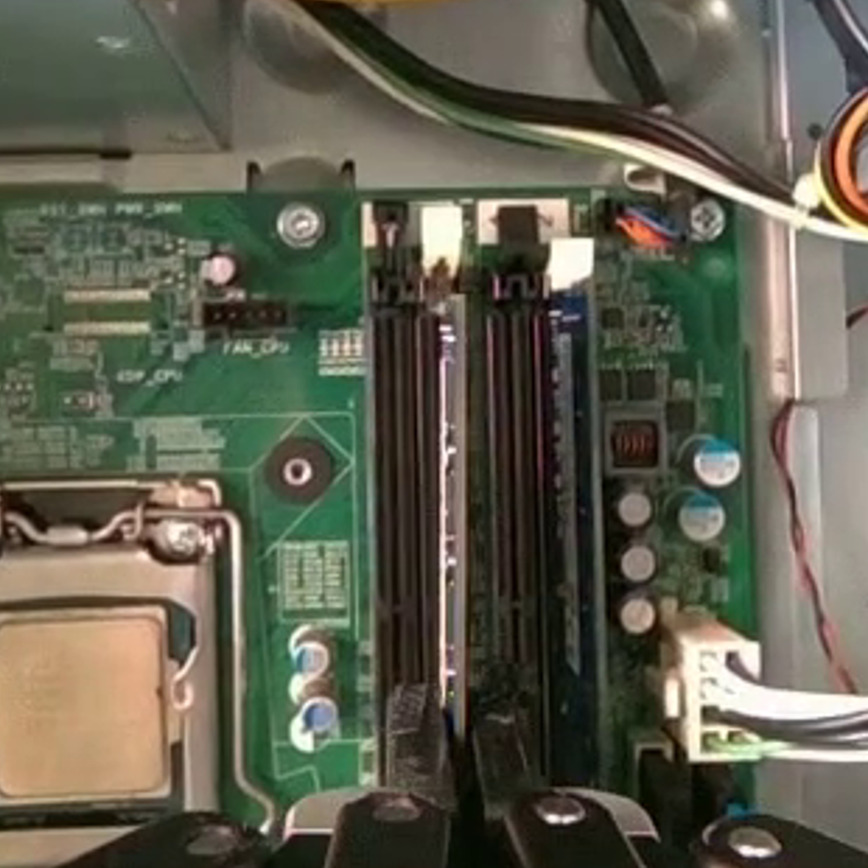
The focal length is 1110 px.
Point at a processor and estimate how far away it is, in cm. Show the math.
Position in the image: (77, 698)
Edge pixels: (75, 608), (82, 801)
Apparent size = sqrt((82 - 75)**2 + (801 - 608)**2) = 193 px
True size ~ 3.3 cm
Depth = focal length * true size / apparent size = 1110 * 3.3 / 193 = 19.0 cm
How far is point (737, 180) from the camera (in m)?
0.192
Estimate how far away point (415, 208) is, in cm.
19.0
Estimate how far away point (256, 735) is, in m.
0.193
